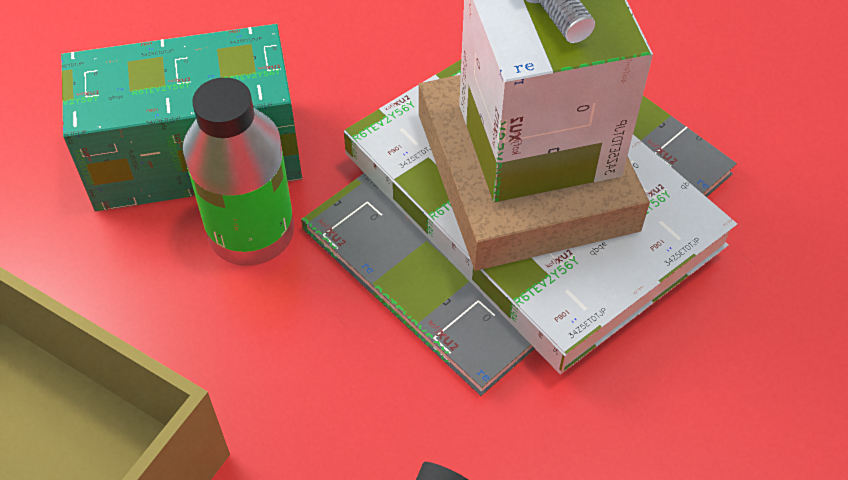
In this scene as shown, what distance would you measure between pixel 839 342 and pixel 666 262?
110mm

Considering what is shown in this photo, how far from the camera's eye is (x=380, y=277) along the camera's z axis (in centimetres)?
63.2

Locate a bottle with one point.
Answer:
[238, 174]

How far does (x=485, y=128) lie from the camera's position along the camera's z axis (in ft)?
1.90

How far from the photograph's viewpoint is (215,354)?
0.62 metres

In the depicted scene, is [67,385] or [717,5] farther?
[717,5]

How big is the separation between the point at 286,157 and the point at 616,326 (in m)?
0.22

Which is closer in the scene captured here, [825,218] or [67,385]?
[67,385]

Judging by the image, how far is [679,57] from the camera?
743 mm

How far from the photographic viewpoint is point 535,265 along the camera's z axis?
0.61 meters

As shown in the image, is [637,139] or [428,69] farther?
[428,69]

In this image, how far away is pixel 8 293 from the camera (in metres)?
0.57

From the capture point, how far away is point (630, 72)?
534mm

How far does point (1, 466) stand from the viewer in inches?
22.73

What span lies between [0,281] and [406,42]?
317mm

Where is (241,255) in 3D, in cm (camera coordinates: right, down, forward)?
(-10.5, 0.9, 64.1)

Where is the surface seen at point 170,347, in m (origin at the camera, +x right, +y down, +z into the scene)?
(-0.141, 0.060, 0.620)

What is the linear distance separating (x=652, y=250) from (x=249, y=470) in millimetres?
249
